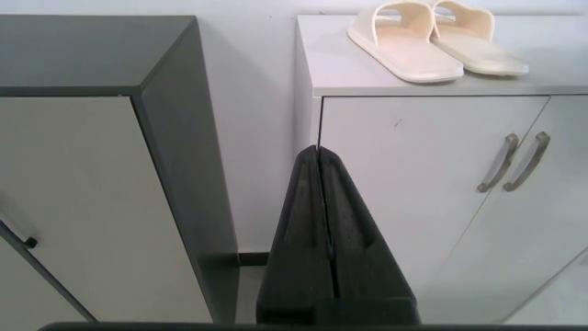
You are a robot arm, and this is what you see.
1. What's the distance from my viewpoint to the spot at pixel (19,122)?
29.7 centimeters
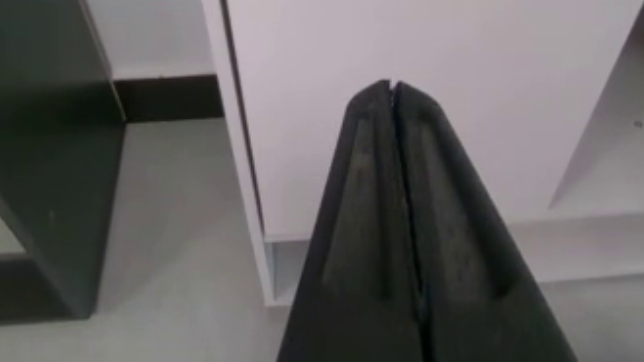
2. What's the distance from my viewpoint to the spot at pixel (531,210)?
50.1 centimeters
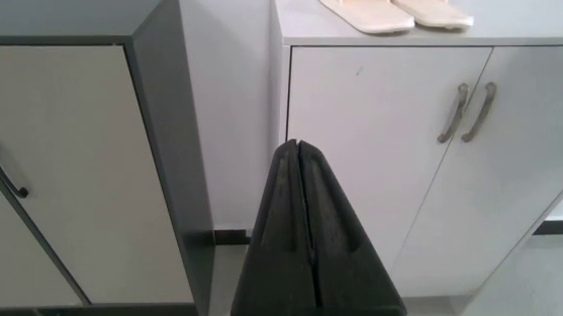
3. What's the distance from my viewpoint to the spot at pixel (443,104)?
42.1 centimeters
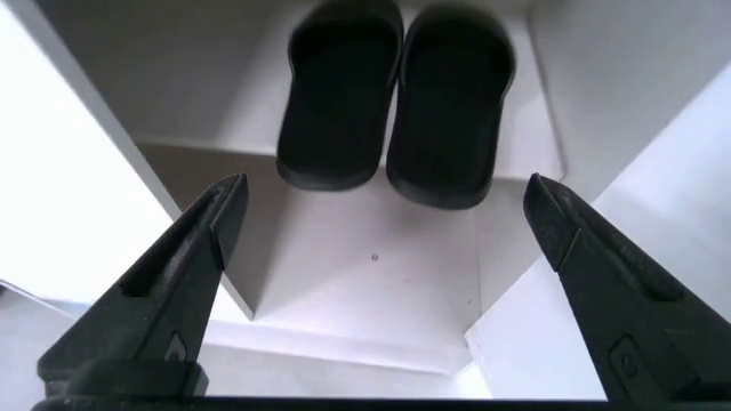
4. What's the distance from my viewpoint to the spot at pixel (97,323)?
7.2 centimeters
